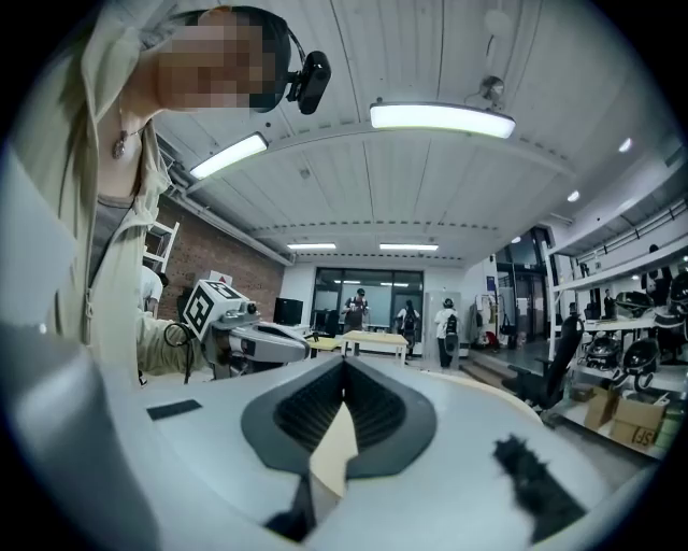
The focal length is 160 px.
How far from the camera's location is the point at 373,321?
15.522 ft

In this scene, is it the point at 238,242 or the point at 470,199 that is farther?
the point at 238,242

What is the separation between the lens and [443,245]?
12.160 feet

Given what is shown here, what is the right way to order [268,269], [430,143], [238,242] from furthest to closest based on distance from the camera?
[268,269] → [238,242] → [430,143]

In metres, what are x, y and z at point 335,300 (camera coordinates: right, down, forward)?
(-0.347, 0.761, 5.087)

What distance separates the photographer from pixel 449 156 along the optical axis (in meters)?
1.45

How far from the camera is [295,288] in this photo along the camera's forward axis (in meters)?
5.22

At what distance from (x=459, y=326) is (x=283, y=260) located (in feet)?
16.52

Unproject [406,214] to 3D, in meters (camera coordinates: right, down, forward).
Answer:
(1.095, -1.133, 2.770)

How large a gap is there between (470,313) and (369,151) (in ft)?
15.58

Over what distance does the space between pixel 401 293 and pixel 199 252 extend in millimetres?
5184

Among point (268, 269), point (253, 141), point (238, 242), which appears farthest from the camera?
point (268, 269)

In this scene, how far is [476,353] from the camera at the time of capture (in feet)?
10.54

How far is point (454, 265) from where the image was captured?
173.30 inches

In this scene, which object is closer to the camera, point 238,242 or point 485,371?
point 485,371

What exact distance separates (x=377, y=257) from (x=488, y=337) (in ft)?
13.12

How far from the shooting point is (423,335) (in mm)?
4133

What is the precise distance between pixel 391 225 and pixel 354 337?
219.4 centimetres

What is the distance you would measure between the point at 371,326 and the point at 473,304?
10.065 ft

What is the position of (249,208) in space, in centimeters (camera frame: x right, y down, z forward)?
(-195.7, -138.3, 286.2)

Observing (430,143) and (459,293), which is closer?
(430,143)

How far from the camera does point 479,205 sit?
2.11 metres

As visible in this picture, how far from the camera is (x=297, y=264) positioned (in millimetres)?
5408
